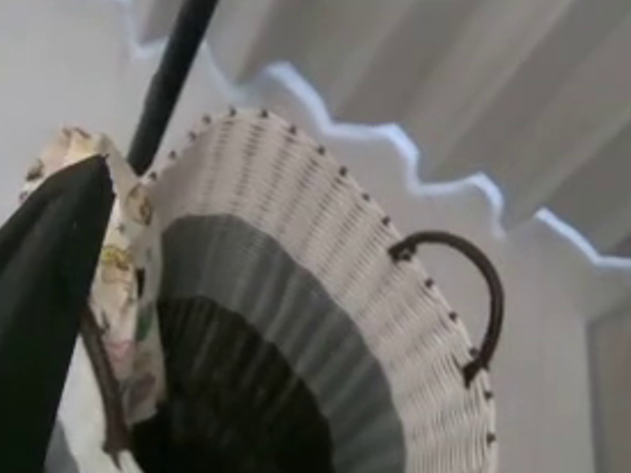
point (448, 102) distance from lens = 130 centimeters.
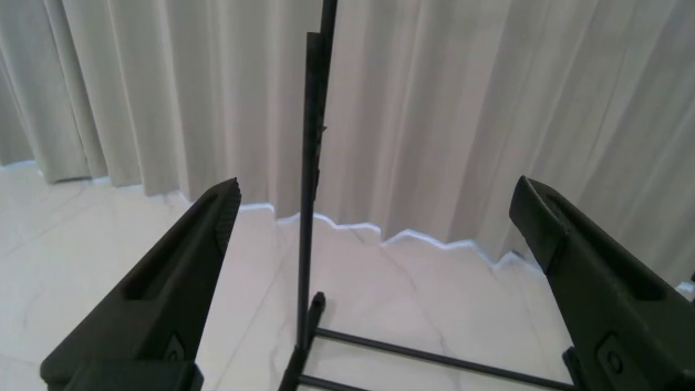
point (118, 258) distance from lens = 110 centimeters.
